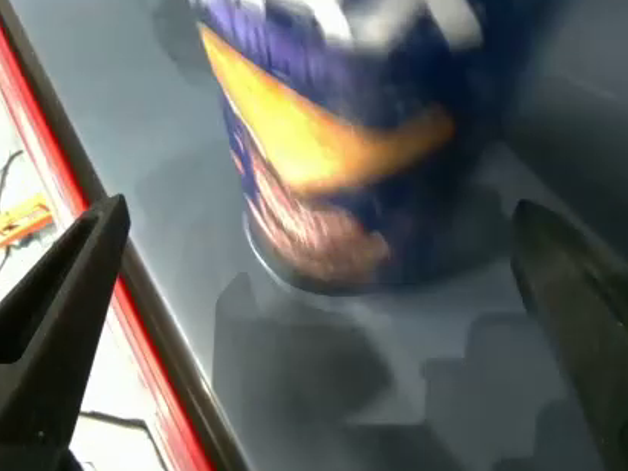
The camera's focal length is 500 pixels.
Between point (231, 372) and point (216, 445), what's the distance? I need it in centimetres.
2.2
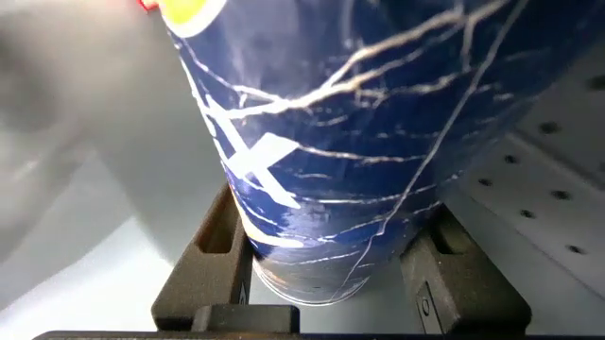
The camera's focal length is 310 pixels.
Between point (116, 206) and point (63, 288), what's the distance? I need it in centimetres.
5.4
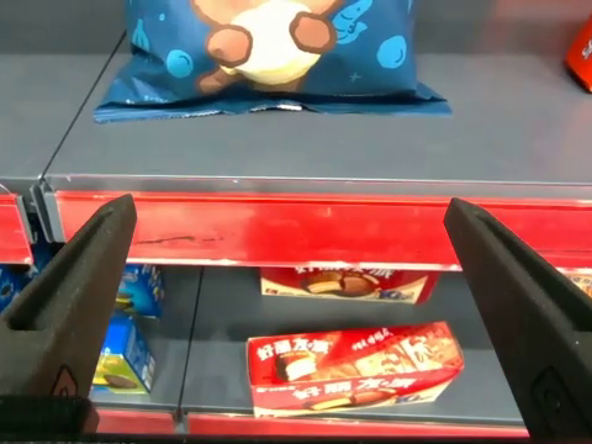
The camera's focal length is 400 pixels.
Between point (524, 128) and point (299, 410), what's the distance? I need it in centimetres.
37.8
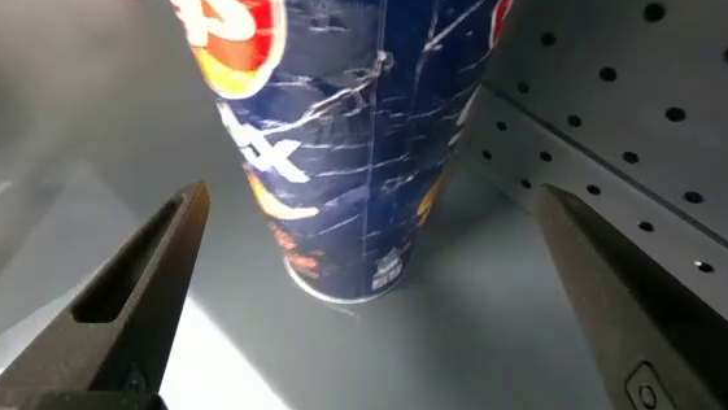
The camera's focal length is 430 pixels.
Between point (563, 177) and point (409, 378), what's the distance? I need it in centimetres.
11.8
